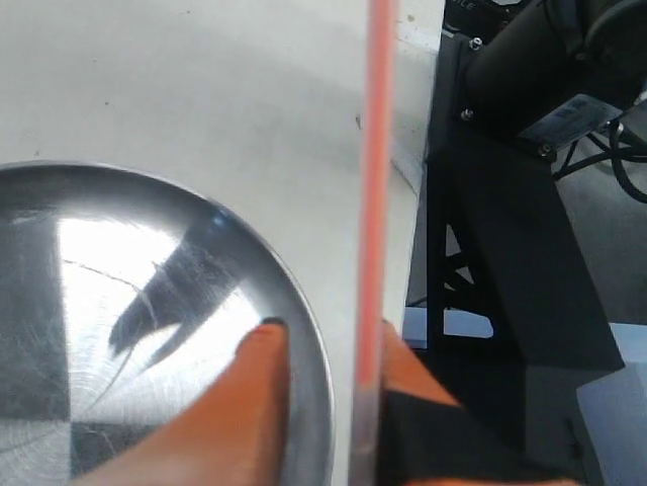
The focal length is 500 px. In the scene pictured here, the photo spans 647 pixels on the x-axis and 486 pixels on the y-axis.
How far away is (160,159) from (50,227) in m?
0.071

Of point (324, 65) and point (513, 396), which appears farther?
point (513, 396)

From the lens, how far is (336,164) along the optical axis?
0.341 m

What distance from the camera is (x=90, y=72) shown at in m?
0.304

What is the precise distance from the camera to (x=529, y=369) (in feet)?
1.348

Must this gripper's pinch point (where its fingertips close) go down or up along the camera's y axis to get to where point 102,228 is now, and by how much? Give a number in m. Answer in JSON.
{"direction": "up", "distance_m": 0.027}

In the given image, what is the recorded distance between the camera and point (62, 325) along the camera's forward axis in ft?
0.827

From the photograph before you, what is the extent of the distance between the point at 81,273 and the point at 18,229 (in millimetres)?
38

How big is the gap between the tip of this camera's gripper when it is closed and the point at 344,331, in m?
0.189

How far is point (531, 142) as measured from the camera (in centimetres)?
36.6

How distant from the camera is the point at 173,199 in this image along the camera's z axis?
11.16 inches

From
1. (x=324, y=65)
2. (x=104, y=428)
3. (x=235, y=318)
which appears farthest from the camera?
(x=324, y=65)

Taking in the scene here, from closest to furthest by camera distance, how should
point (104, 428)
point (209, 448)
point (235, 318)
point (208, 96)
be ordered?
point (209, 448), point (104, 428), point (235, 318), point (208, 96)

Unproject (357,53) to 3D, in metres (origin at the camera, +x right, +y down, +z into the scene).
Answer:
(0.027, -0.127, 0.380)

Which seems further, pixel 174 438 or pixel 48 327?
pixel 48 327

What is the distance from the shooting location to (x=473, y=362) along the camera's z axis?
0.451m

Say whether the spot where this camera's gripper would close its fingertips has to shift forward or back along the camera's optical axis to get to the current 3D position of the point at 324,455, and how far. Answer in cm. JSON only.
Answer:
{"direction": "forward", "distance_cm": 14.5}

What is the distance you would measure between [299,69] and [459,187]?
0.142m

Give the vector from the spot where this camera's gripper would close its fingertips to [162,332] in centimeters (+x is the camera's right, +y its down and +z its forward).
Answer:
(-8.7, 2.8, 14.7)

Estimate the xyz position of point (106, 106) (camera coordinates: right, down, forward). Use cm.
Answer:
(-12.9, -6.8, 30.0)

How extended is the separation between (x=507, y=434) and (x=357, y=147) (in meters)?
0.265

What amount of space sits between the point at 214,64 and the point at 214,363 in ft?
0.636

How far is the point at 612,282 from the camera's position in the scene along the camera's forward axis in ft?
4.604

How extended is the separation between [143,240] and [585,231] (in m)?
1.439

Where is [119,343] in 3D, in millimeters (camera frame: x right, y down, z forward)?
(-104, 64, 258)

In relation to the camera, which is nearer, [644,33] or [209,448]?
[209,448]

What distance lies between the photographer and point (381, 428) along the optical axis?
7.3 centimetres
